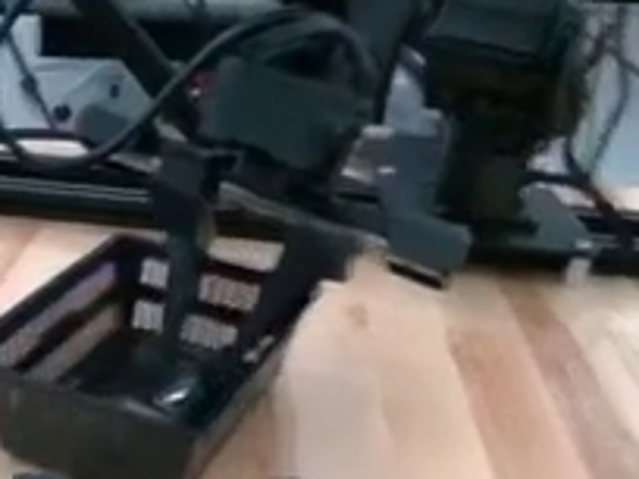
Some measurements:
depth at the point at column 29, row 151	0.73 metres
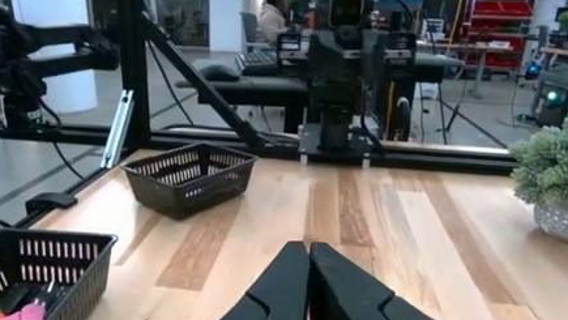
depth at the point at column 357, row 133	0.80 metres
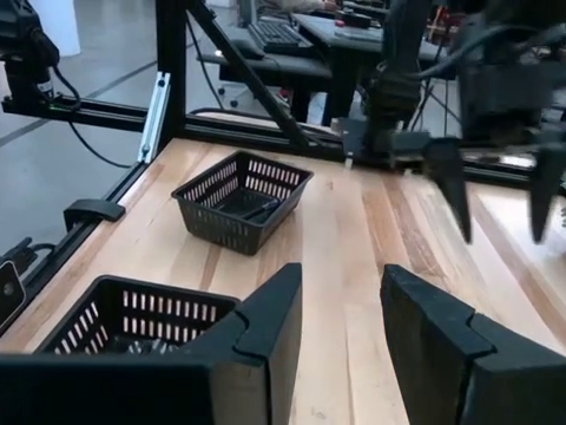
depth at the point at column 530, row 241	0.53 metres
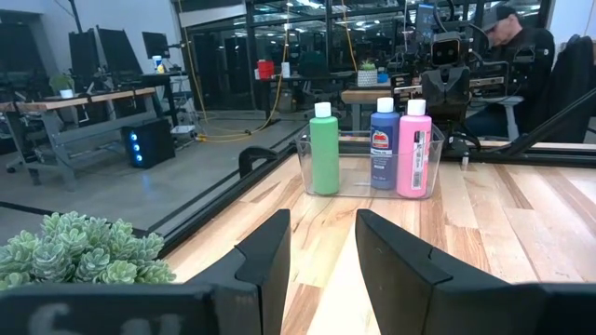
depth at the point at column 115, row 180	3.14 metres
